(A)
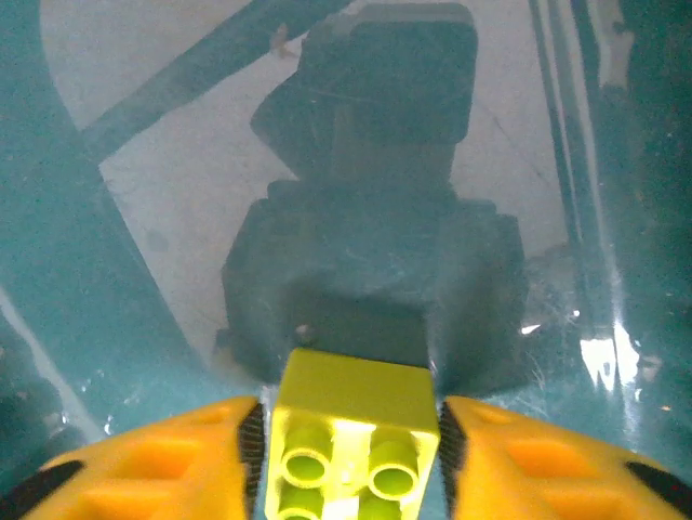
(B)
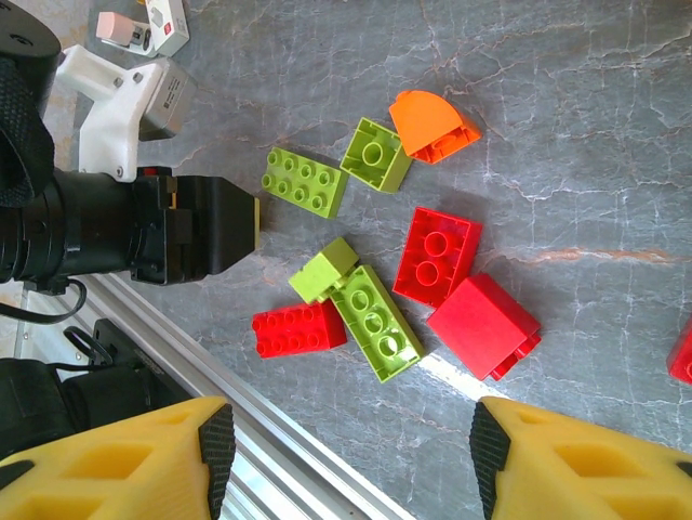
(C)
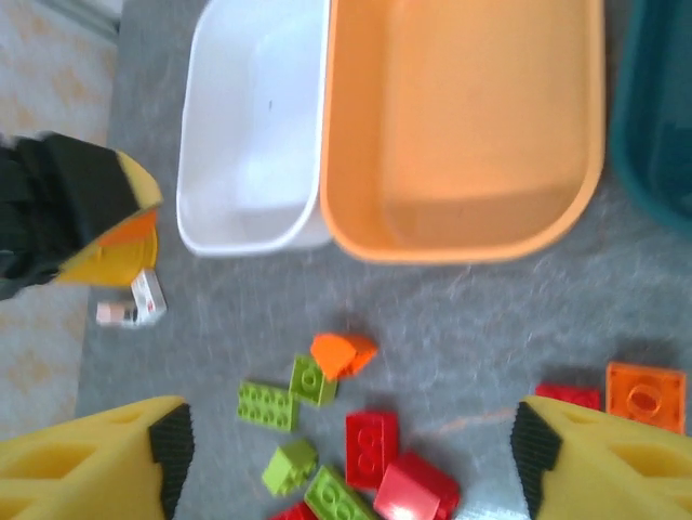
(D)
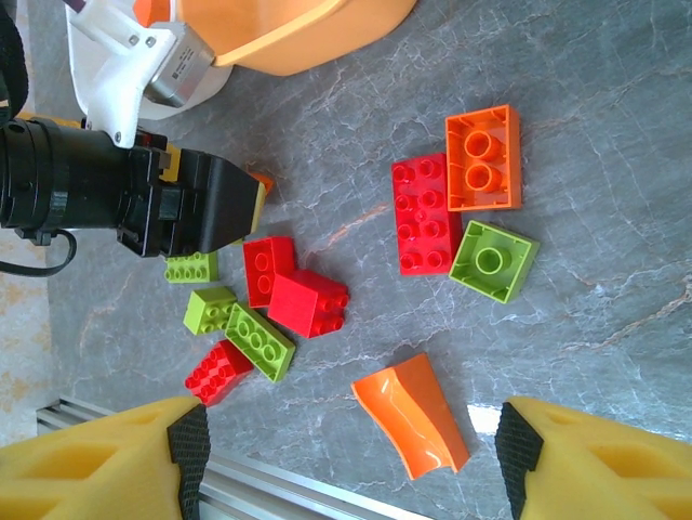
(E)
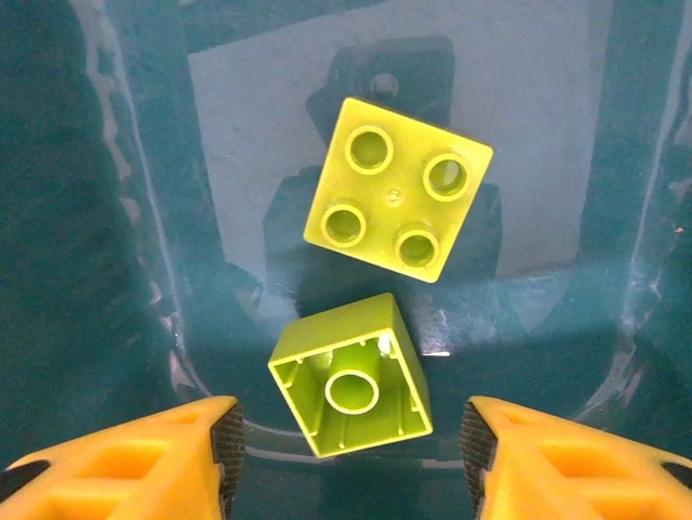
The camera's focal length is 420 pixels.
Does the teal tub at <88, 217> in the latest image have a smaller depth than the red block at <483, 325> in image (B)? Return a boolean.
True

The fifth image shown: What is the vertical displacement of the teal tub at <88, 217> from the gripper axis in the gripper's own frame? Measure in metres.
up by 0.037

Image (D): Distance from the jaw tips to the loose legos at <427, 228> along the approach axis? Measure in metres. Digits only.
0.140

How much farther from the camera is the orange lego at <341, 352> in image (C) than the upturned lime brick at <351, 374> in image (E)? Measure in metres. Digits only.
0.187

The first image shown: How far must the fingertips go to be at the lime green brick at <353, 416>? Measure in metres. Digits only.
0.015

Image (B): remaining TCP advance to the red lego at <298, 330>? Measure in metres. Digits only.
0.159

